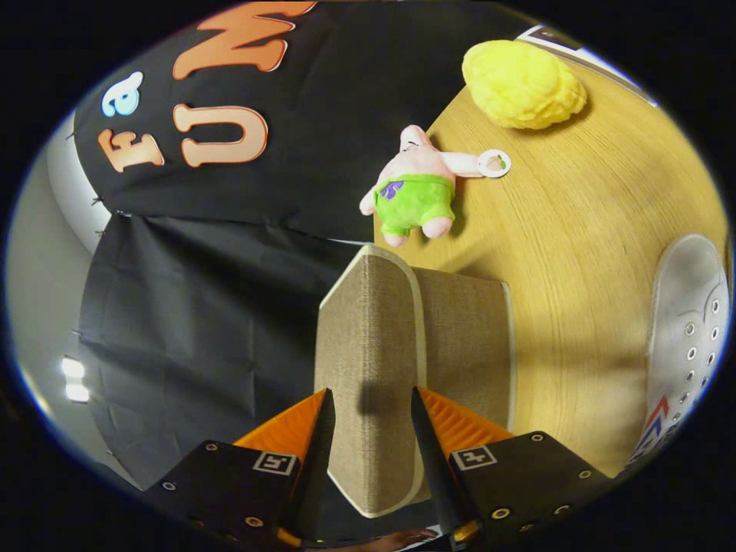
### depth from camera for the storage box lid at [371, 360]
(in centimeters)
around 15.6 cm

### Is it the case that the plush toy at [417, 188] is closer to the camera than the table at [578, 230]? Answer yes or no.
no

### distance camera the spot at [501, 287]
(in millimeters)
around 264 mm

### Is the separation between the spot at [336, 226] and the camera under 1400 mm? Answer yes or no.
yes

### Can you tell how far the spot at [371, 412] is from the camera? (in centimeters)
around 14.1 cm

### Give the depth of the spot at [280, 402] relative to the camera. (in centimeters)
around 74.1 cm

